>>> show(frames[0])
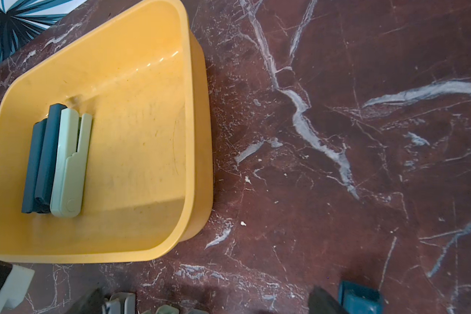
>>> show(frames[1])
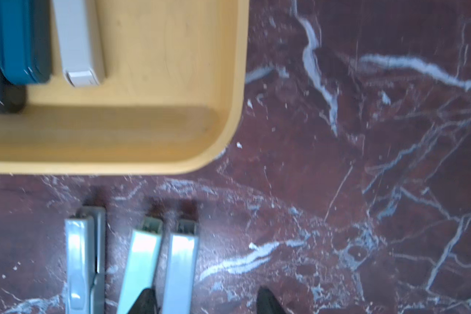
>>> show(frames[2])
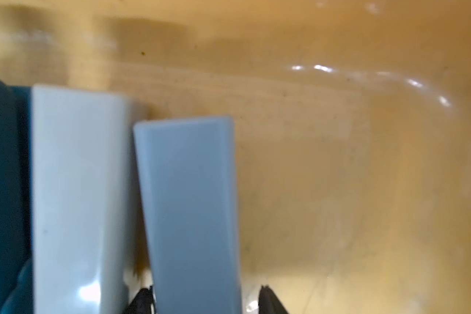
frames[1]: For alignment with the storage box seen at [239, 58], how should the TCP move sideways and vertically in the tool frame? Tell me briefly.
2.4 centimeters right and 7.0 centimeters up in the gripper frame.

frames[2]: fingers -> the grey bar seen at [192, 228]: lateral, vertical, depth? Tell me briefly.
Head 0.4 centimeters left, 4.0 centimeters up and 0.8 centimeters back.

